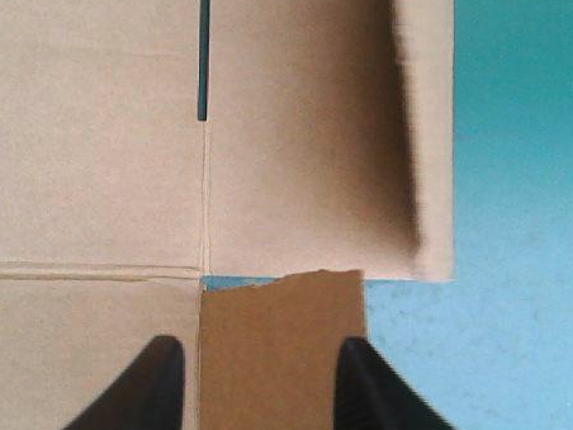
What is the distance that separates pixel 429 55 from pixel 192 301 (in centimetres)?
14.6

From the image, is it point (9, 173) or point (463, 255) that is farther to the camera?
point (463, 255)

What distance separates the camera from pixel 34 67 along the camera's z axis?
226 mm

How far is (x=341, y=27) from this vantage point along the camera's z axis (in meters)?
0.265

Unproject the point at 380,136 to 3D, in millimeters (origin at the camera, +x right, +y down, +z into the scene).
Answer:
(40, -33, 266)

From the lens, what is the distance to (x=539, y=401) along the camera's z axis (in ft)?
0.919

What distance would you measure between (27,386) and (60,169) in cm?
7.8

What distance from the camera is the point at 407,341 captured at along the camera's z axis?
263 millimetres

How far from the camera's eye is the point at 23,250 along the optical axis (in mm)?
220

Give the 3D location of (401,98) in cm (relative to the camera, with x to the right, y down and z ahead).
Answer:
(4.9, -5.0, 27.0)

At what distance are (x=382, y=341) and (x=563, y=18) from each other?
172mm

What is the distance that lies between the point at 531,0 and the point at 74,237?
0.227 metres

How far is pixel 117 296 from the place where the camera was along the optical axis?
22.8cm

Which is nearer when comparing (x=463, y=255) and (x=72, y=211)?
(x=72, y=211)

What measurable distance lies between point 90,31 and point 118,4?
0.050ft

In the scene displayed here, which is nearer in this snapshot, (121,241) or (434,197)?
(121,241)

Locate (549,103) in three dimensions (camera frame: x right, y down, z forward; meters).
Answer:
(0.119, -0.051, 0.293)

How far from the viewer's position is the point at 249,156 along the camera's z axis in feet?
0.814

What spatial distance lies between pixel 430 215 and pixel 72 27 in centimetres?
16.2

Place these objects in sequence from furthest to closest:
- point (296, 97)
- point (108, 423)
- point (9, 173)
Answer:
1. point (296, 97)
2. point (9, 173)
3. point (108, 423)

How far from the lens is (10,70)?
22.4 cm

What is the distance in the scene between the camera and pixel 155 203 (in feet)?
0.772

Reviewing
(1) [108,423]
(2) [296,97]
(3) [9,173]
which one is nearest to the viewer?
(1) [108,423]
